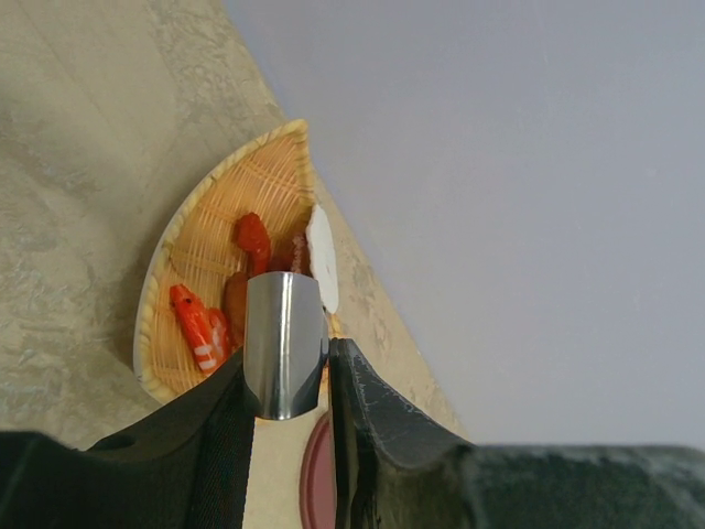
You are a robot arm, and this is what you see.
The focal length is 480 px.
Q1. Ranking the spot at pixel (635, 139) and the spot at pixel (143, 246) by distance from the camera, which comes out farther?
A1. spot at pixel (635, 139)

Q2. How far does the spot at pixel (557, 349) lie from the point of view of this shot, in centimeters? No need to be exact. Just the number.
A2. 65

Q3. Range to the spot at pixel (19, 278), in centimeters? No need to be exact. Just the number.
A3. 23

